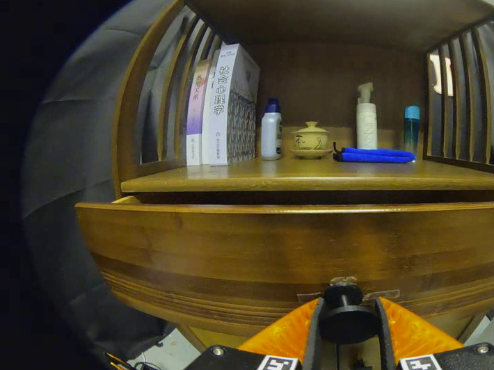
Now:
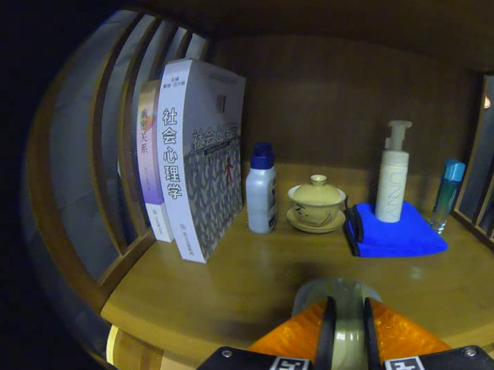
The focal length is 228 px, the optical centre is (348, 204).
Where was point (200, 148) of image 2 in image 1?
[236, 93]
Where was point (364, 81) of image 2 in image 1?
[339, 67]
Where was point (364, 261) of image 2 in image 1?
[347, 166]
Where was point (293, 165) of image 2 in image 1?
[294, 125]
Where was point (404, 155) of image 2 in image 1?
[372, 105]
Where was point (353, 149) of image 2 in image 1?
[337, 112]
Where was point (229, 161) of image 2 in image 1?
[249, 115]
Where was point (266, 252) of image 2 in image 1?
[273, 162]
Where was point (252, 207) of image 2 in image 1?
[265, 137]
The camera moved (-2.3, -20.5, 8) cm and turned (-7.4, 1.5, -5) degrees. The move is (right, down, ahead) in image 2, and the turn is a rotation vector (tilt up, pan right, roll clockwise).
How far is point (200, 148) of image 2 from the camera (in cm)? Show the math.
Match in image 1: (236, 93)
Lens distortion: too large to triangulate
Estimated depth ≈ 19.3 cm
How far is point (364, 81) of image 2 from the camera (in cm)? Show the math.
Match in image 1: (339, 67)
Lens distortion: too large to triangulate
Estimated depth ≈ 32.7 cm
